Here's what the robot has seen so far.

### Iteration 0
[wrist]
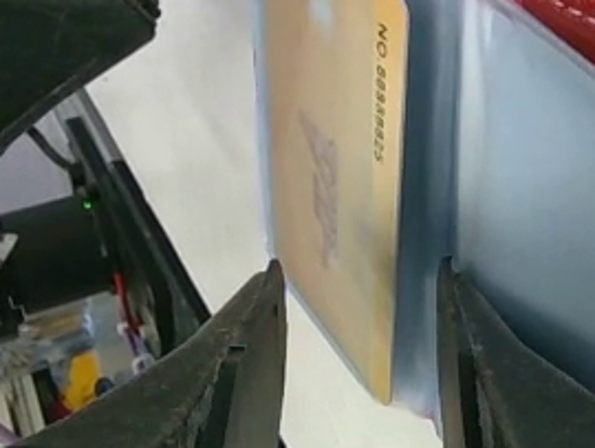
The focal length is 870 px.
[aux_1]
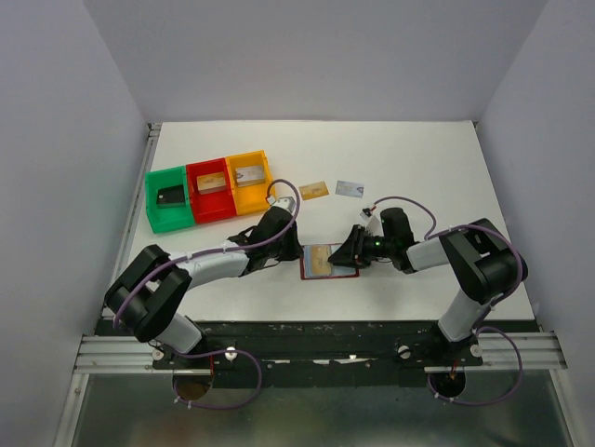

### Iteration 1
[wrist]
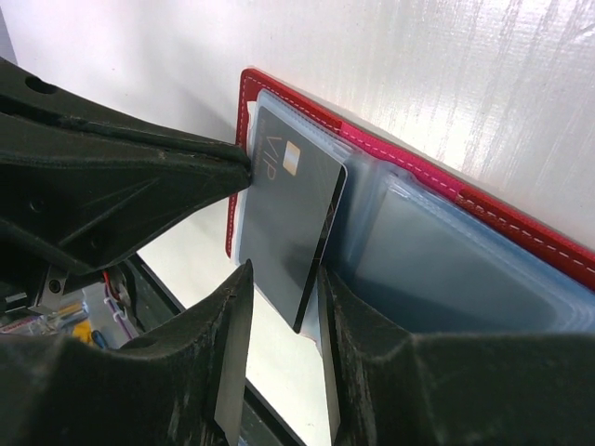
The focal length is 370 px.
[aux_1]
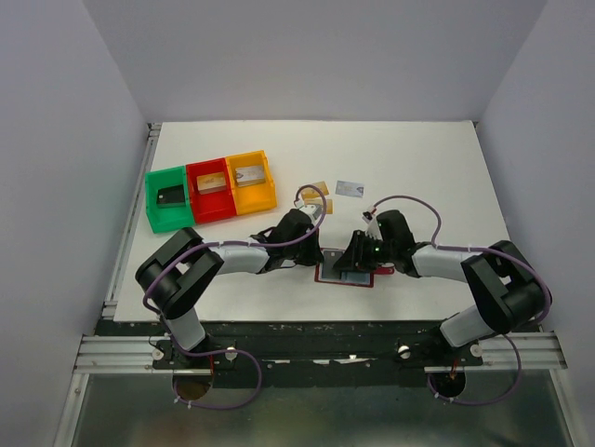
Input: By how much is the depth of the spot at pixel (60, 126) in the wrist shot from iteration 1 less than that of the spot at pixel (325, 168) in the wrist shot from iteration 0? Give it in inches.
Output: 1.2 in.
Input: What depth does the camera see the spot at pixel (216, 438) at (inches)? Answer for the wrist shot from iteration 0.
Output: Approximately 3.6 in.
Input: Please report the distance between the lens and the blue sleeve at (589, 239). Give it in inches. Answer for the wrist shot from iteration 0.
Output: Approximately 4.0 in.
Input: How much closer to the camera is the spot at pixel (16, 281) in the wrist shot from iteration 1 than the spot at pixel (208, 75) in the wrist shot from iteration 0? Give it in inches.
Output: 5.4 in.
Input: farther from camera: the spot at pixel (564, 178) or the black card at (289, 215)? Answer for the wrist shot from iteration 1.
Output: The black card at (289, 215).
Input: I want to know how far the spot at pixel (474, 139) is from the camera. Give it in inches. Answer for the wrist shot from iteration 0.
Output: Approximately 4.8 in.
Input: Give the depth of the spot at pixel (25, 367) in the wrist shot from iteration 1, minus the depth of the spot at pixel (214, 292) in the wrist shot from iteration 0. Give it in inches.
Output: -12.7 in.
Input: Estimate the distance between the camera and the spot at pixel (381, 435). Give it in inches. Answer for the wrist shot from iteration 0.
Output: Approximately 8.6 in.
